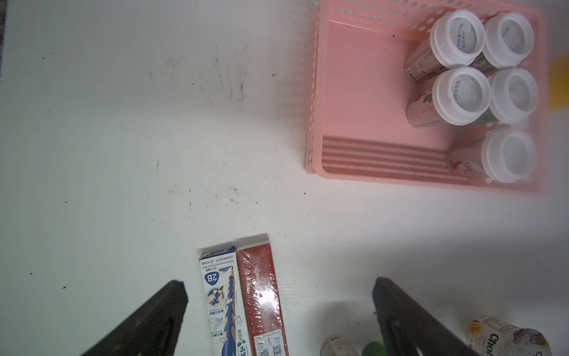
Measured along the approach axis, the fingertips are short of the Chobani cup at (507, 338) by 10cm.
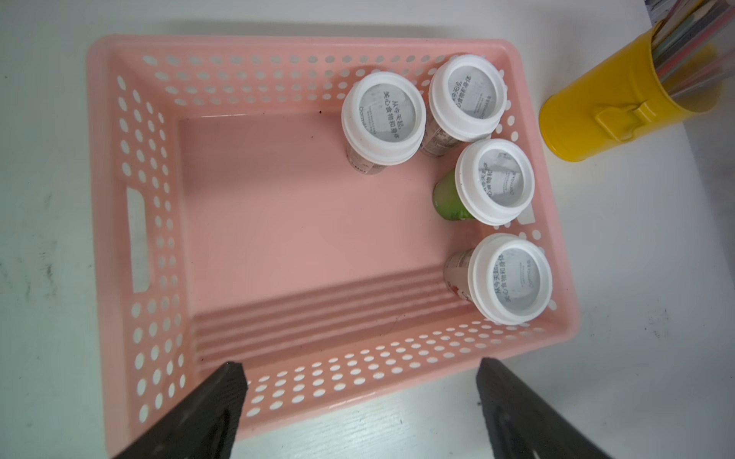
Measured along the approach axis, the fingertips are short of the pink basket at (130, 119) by 14cm.
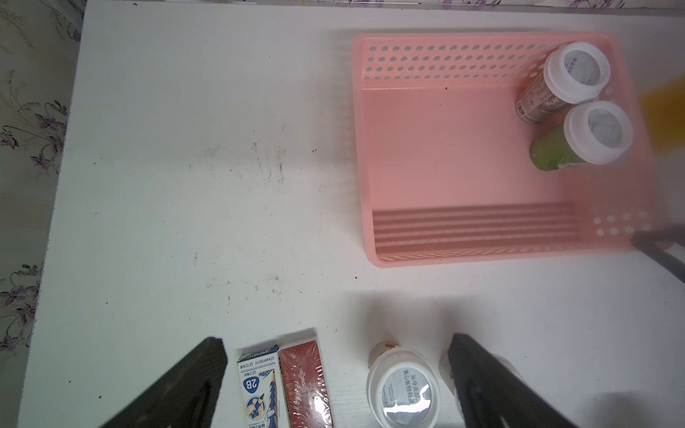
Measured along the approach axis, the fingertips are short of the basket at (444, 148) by 29cm.
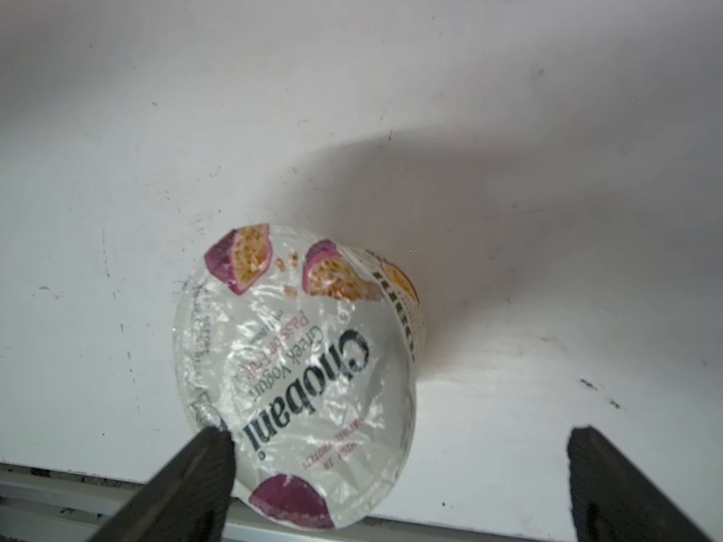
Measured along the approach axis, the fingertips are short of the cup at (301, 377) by 4cm.
